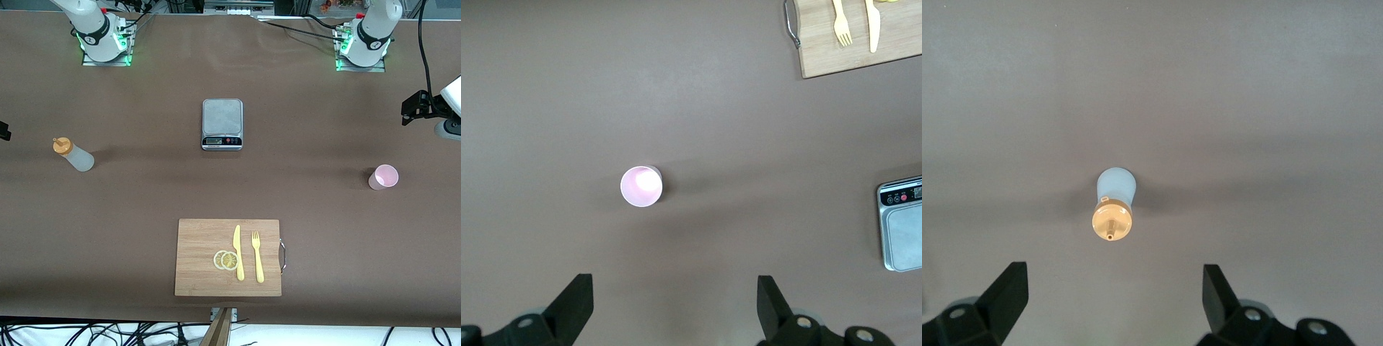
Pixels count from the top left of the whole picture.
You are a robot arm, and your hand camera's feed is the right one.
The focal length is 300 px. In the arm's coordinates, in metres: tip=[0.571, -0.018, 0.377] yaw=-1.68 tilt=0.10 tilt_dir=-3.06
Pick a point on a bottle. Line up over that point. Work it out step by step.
Bottle: at (1114, 202)
Where the gripper would land: (1125, 150)
Gap right in the picture ≈ -0.013 m
Gap up in the picture ≈ -0.046 m
Picture right, in the arm's axes = (cos(yaw), sin(yaw)) = (cos(-1.68), sin(-1.68)) = (-0.109, -0.994)
Picture up, in the arm's axes = (-sin(yaw), cos(yaw)) = (0.994, -0.109)
Move = gap right · picture right + gap up · picture up = -0.013 · (-0.109, -0.994) + (-0.046) · (0.994, -0.109) = (-0.044, 0.018) m
New position = tip + move = (0.571, -0.018) + (-0.044, 0.018) = (0.527, 0.000) m
Distance to move = √((-0.044)² + 0.018²) = 0.048 m
Lined up to begin with (within 0.02 m)? 0.048 ≥ 0.02, so no
